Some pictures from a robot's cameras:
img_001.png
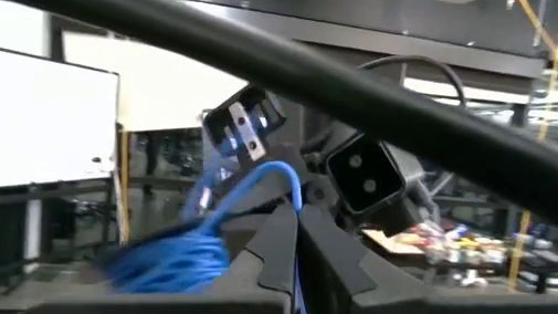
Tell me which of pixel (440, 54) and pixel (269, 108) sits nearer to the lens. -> Pixel (269, 108).
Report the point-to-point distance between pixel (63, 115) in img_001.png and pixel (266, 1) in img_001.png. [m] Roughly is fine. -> 2.0 m.
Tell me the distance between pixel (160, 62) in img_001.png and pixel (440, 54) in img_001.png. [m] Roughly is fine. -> 2.7 m.
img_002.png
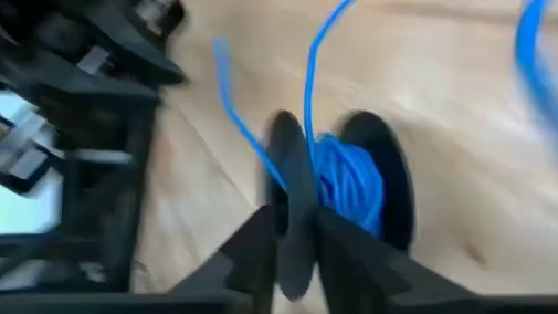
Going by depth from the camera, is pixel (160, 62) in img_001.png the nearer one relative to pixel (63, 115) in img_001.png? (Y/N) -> N.
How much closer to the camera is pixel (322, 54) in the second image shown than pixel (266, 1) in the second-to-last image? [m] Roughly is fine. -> 3.0 m.
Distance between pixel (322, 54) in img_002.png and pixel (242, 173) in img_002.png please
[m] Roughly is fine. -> 0.1 m.
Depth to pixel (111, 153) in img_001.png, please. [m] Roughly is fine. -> 3.0 m.
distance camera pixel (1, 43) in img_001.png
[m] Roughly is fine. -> 2.5 m.
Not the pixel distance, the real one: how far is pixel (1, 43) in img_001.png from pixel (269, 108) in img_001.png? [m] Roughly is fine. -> 3.1 m.
